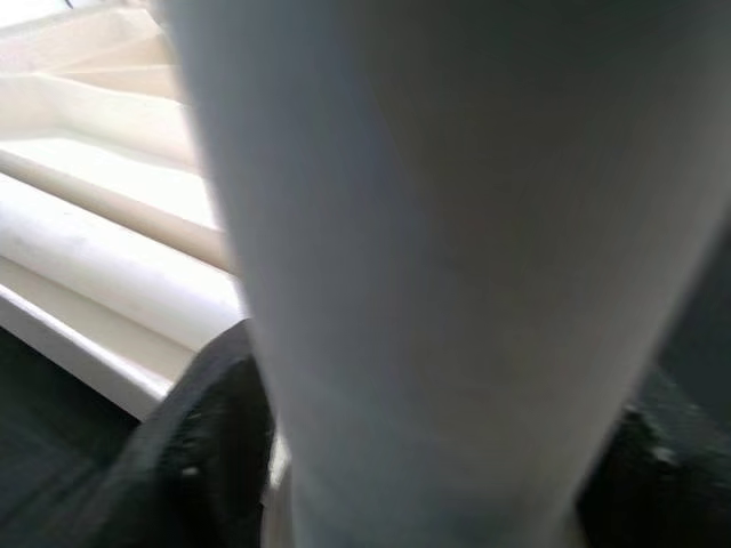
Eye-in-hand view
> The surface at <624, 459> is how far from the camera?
6.1 cm.
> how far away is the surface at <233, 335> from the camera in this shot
7.7 cm.
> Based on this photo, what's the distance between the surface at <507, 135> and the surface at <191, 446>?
5.5 cm.
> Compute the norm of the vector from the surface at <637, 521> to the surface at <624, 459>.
0.8 cm.
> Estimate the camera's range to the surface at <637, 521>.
6.1 cm.
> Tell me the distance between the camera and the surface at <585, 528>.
6.7 cm.
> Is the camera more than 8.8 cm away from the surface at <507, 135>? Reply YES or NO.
NO.
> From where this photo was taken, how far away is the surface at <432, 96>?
5.1 cm.
